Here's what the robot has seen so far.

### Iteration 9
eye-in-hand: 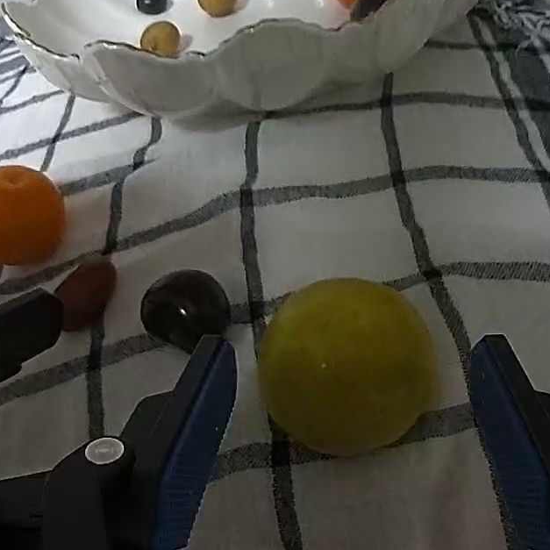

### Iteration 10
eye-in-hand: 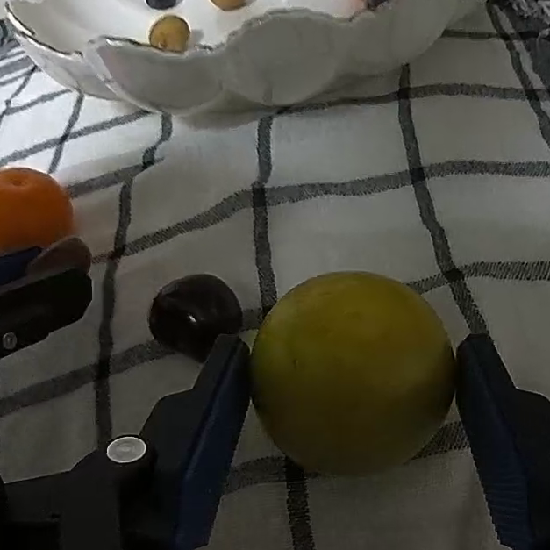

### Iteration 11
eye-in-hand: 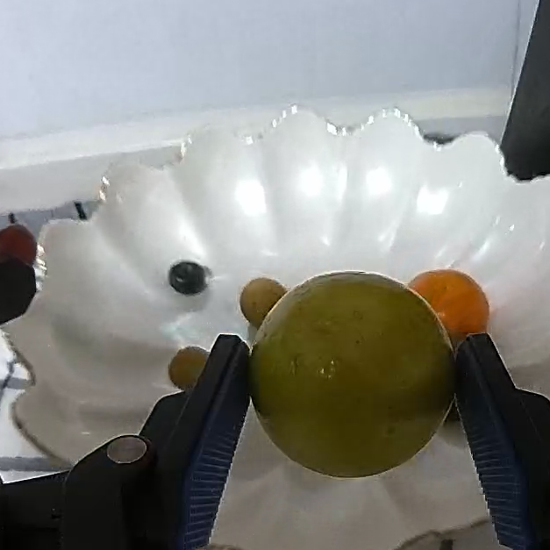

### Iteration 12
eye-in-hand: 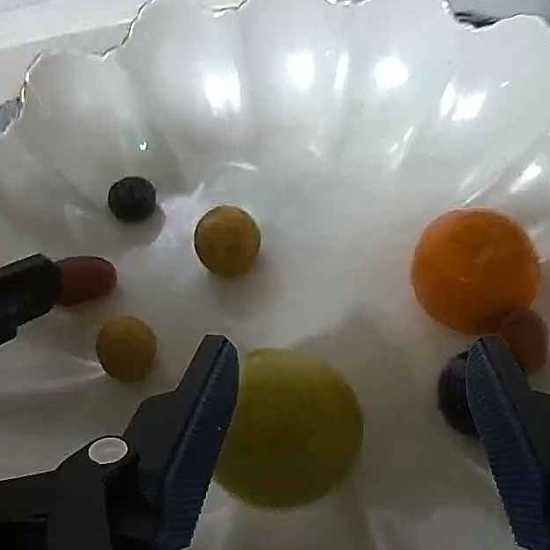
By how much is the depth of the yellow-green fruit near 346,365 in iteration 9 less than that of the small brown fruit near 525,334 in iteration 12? 3.6 cm.
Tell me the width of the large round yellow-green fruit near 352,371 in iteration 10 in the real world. 4.4 cm.
